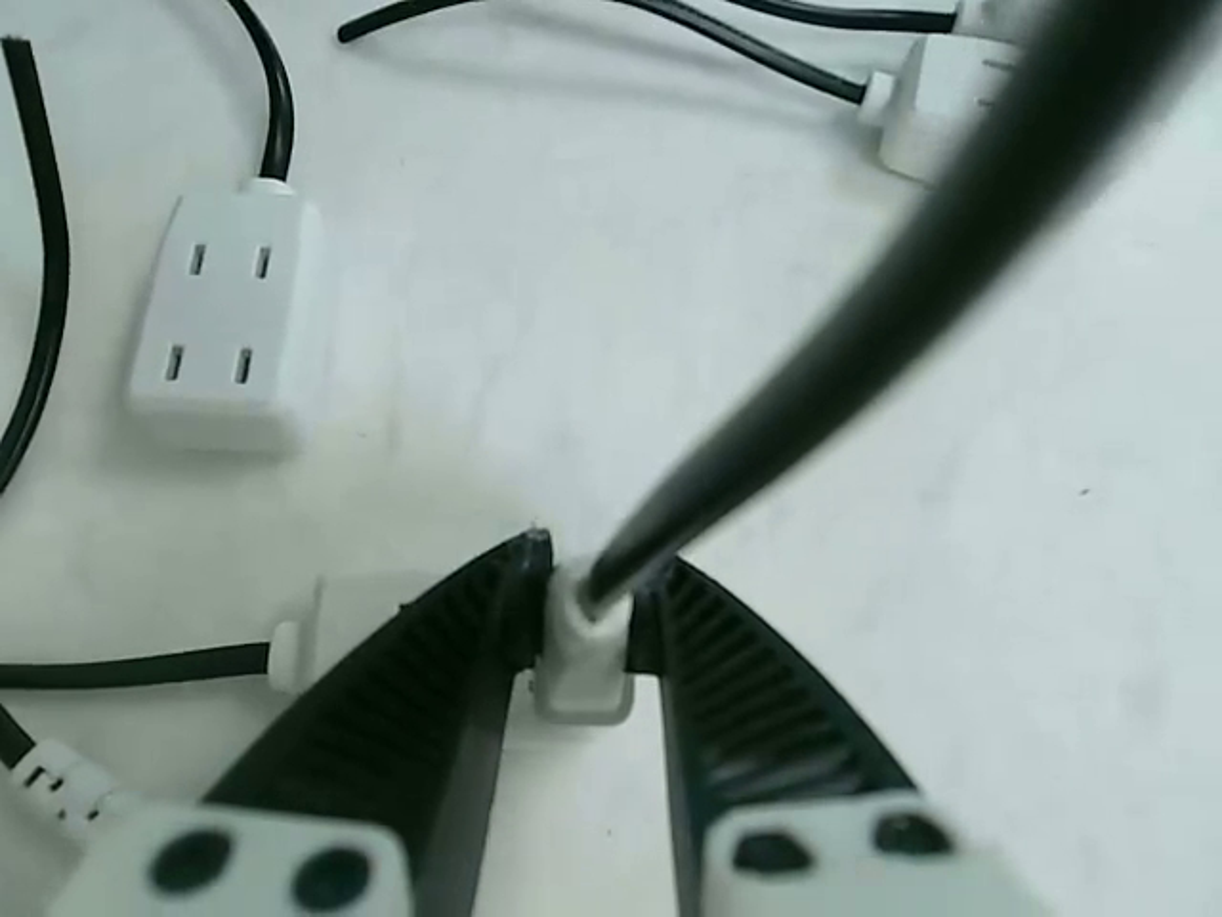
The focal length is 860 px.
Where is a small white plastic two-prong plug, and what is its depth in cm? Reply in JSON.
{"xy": [581, 667], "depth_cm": 12.3}
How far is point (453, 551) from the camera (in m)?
0.164
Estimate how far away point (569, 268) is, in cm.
18.7
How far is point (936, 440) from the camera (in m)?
0.178
